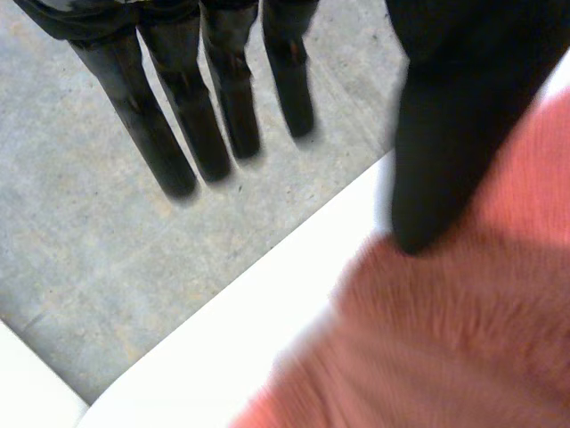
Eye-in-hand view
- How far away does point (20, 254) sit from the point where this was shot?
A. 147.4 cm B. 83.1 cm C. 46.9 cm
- C.
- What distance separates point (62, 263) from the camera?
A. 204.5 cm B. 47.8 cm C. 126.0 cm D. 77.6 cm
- B.
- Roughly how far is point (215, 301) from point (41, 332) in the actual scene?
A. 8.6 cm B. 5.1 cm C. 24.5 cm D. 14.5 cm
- C.
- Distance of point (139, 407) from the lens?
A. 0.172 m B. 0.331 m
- B.
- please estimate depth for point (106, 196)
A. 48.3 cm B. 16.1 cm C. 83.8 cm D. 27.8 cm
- A.
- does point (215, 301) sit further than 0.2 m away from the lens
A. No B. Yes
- B.
